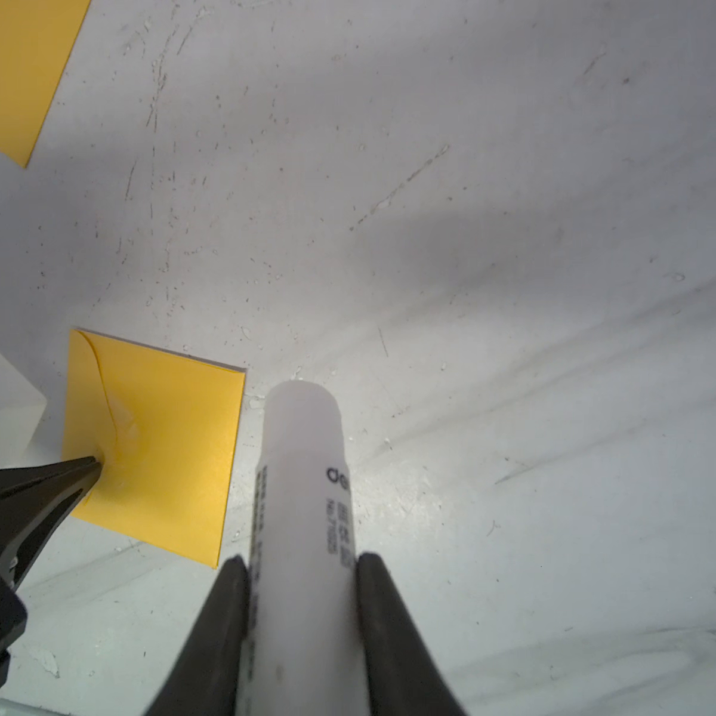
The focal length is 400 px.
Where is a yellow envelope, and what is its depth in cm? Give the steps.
Location: (152, 404)
Opposite edges: (130, 536), (158, 350)
Apparent size = √((158 - 130)² + (536 - 350)²) = 188 px
True size ≈ 11.0 cm
Depth = focal length × true size / apparent size = 400 × 11.0 / 188 = 23.4 cm
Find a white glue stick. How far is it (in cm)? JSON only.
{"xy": [303, 652], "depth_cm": 6.9}
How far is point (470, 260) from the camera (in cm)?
18.4
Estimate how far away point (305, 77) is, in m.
0.19
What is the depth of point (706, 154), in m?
0.16
